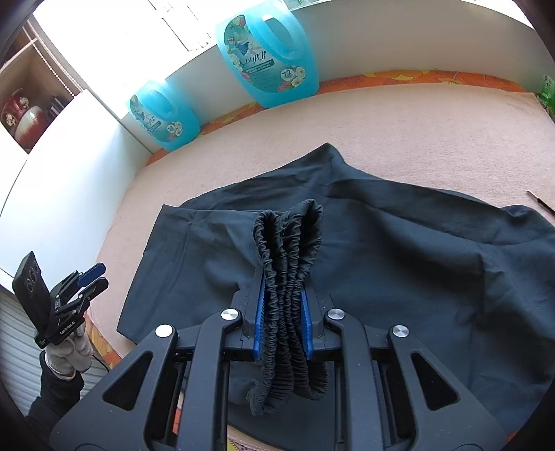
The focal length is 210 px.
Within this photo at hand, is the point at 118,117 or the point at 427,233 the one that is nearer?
the point at 427,233

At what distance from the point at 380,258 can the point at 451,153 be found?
171mm

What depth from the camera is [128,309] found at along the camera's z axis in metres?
0.248

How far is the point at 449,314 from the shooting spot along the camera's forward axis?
106 mm

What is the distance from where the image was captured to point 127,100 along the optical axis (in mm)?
400

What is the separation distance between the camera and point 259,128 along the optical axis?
0.376 m

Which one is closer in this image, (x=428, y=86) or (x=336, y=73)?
(x=428, y=86)

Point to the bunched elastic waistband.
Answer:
(288, 260)

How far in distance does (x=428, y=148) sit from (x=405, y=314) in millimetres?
198

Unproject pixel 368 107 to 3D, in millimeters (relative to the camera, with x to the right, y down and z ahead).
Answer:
(143, -178, 287)

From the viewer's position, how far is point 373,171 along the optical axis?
8.76 inches

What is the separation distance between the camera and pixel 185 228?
0.300 metres

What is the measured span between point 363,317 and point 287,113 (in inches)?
13.97

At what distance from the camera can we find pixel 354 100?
31.0 centimetres

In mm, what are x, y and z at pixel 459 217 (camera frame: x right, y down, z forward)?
(153, -1, 132)

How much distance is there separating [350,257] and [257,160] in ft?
0.709

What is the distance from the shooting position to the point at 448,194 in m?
0.141

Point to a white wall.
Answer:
(69, 173)

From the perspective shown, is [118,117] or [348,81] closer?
[348,81]
